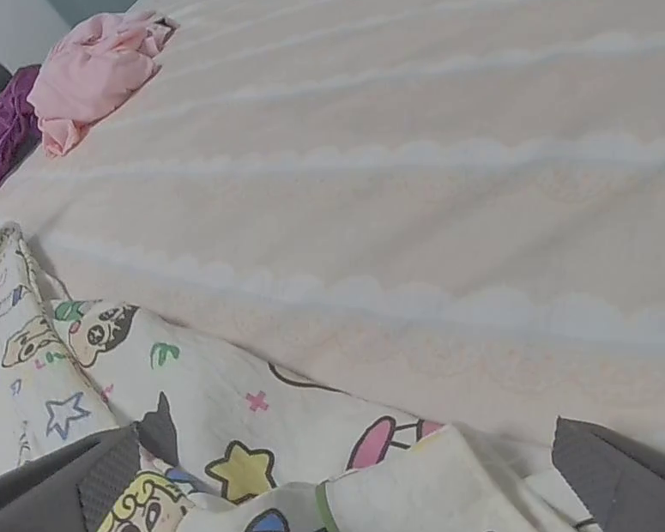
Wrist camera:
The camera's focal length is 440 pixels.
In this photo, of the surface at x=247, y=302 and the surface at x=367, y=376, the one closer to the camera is the surface at x=367, y=376.
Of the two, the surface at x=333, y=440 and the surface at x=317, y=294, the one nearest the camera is the surface at x=333, y=440.
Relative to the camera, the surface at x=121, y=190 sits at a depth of 33.2 cm.
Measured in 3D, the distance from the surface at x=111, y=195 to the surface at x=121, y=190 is 1.1 cm.
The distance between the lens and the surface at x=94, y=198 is 35.0 cm.
